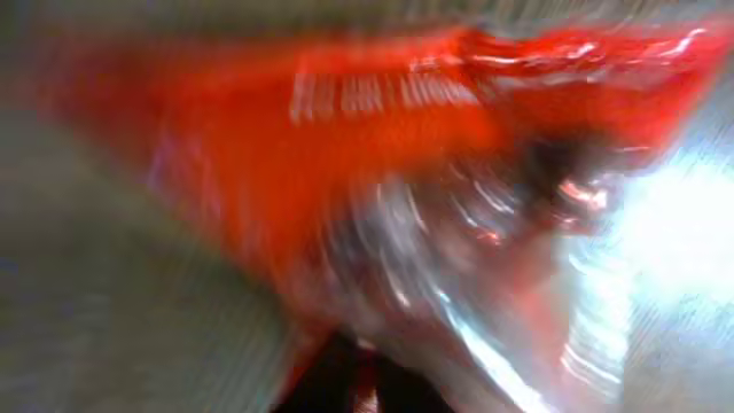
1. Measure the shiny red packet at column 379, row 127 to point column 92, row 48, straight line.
2.9 inches
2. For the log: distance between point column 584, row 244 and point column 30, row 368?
6.6 inches
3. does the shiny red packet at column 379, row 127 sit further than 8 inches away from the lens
No
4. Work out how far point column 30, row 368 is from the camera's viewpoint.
4.0 inches
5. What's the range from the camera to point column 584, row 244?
4.7 inches
